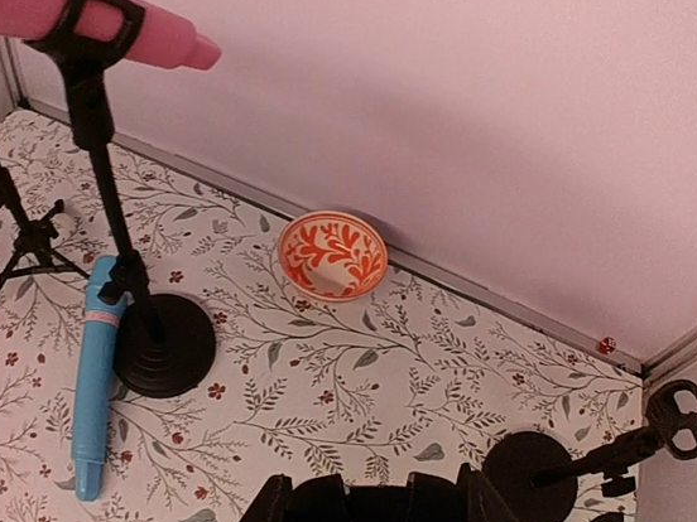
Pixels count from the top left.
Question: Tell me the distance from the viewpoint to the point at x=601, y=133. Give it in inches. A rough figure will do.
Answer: Roughly 14 inches from the viewpoint.

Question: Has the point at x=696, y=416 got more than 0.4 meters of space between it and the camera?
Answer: no

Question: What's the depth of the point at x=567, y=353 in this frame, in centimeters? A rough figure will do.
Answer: Roughly 49 centimeters.

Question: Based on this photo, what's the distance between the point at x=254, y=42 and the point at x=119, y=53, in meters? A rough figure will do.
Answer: Somewhere around 0.28 meters.

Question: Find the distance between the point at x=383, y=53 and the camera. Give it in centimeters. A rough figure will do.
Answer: I'd estimate 38 centimeters.

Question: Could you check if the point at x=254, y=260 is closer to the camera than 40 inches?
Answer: yes

